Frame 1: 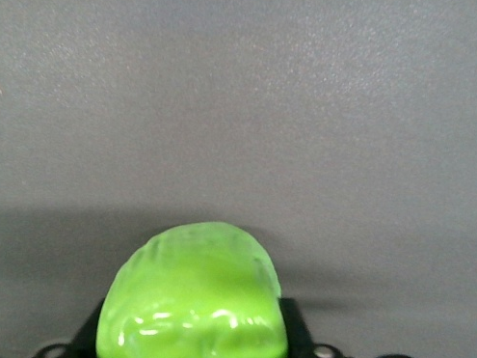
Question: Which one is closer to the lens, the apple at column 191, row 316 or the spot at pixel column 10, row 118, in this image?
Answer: The apple at column 191, row 316.

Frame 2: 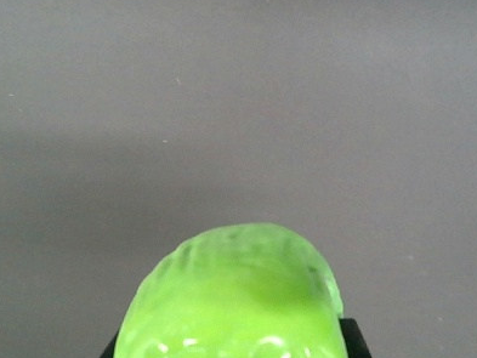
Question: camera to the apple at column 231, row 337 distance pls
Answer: 11.4 cm.

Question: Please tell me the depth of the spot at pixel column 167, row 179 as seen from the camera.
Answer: 50.5 cm.

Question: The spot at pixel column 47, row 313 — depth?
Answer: 56.3 cm.

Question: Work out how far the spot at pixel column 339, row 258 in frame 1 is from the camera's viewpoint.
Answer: 17.9 cm.

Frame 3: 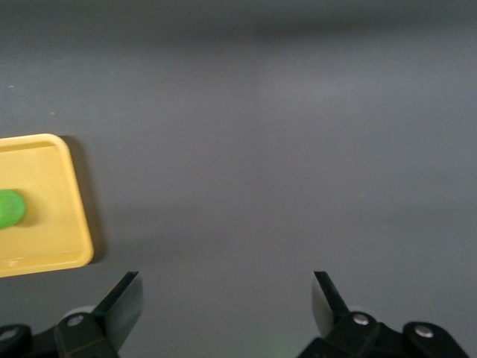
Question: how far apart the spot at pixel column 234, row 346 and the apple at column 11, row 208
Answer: 54.5 cm.

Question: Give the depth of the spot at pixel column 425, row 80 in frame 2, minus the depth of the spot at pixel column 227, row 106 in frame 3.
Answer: -9.2 cm.

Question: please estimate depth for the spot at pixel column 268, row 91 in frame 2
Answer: 47.1 cm.

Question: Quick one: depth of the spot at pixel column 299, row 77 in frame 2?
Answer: 46.5 cm.

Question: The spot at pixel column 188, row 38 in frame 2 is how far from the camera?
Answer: 46.3 cm.

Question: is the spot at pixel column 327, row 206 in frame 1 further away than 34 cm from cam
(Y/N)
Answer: N.

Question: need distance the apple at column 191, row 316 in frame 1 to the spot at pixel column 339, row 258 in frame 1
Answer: 9.4 cm.

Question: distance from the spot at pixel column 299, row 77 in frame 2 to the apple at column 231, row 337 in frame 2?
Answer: 38.3 cm.

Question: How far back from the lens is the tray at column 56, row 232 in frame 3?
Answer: 58.0 cm.

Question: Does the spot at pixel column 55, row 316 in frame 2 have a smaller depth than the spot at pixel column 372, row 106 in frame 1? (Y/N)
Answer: N.

